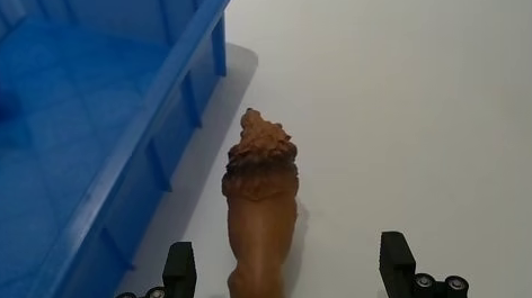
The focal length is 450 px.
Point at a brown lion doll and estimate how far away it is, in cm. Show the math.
Position in the image: (259, 183)
Opposite edges: (228, 227), (293, 227)
Apparent span = 293 - 228 = 65 px
Physical span ≈ 2.8 cm
Distance from the camera = focal length · physical span / apparent span = 450 · 2.8 / 65 = 19.4 cm
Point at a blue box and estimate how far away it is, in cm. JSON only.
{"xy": [99, 30], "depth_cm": 31.7}
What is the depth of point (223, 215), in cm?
24.3
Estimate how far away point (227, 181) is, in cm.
19.2
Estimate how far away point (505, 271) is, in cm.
23.2
